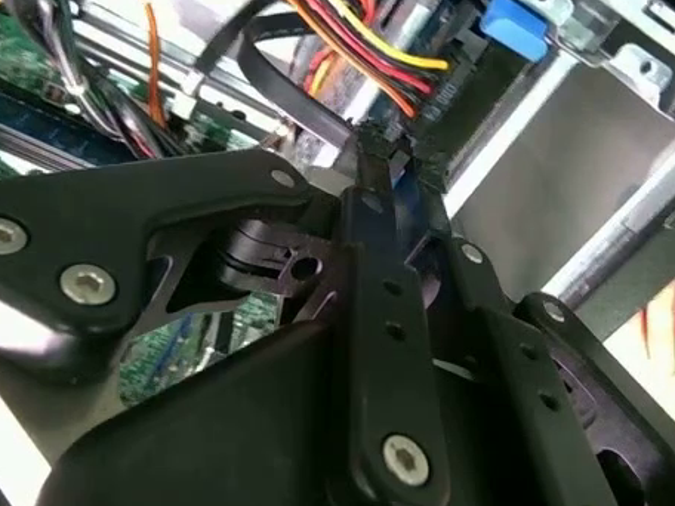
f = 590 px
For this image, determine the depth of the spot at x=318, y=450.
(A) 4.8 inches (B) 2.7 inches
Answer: (B) 2.7 inches
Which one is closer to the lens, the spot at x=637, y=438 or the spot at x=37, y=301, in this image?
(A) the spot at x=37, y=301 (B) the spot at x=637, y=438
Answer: (A) the spot at x=37, y=301
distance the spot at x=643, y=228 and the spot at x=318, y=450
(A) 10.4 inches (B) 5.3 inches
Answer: (B) 5.3 inches
